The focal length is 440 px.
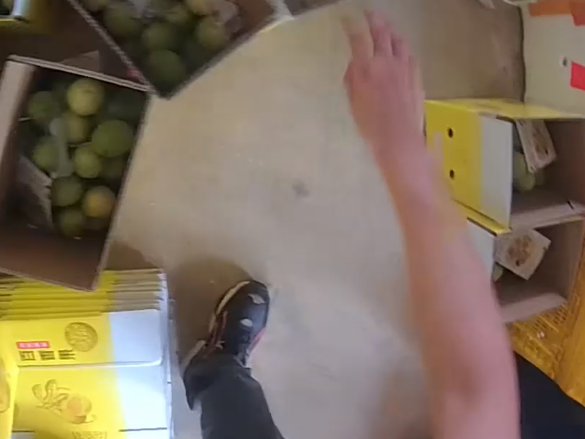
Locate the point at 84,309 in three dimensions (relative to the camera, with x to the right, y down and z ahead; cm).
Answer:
(-33.4, 14.3, 64.7)

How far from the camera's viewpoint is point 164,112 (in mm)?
711

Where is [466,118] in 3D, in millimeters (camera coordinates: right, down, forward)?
(328, -189, 758)

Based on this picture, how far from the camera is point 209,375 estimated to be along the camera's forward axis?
70.5 centimetres

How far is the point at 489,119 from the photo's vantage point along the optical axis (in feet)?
2.199

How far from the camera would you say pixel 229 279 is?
85.0 cm

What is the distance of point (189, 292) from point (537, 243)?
0.732 metres

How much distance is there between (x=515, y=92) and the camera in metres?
0.975

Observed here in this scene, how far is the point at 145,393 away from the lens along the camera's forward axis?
0.696 m

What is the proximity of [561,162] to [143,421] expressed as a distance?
1.034m

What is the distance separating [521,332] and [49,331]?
43.26 inches

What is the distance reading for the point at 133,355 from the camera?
26.52 inches

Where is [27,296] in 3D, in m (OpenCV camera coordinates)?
(-0.434, 0.122, 0.626)

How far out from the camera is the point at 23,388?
636 millimetres

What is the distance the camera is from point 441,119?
82.1 cm
